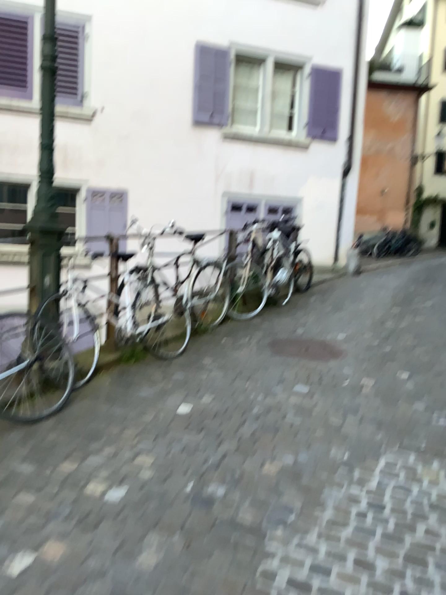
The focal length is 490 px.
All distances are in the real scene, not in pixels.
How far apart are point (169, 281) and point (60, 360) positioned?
4.20 feet

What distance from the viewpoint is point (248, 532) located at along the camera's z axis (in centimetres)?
193

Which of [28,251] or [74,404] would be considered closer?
[74,404]

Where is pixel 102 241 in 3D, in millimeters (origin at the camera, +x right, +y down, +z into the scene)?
(-960, -394, 3916)

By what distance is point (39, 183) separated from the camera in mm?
3283

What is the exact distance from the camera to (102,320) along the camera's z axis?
3686 millimetres

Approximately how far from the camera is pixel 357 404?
127 inches

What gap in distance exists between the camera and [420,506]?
2.15 m

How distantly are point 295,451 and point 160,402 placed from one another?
0.94 m

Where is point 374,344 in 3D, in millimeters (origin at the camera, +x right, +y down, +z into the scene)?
(1412, 493, 4547)

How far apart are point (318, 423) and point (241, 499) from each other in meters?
0.95

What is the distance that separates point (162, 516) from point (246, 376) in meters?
1.71

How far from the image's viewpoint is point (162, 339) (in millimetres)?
4371

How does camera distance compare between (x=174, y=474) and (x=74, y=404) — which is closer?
(x=174, y=474)

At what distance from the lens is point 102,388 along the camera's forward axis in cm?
328

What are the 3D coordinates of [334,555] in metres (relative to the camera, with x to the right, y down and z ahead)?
(0.42, 0.99, 1.83)

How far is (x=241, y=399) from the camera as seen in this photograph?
10.6ft

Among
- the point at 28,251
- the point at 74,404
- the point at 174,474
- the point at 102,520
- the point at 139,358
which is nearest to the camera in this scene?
the point at 102,520

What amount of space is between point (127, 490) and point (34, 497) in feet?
1.28

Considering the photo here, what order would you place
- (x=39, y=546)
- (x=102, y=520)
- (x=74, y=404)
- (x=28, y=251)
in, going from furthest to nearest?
(x=28, y=251) → (x=74, y=404) → (x=102, y=520) → (x=39, y=546)

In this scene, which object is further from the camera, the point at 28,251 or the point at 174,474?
the point at 28,251

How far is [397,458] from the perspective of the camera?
8.45 ft

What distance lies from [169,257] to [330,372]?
5.56ft
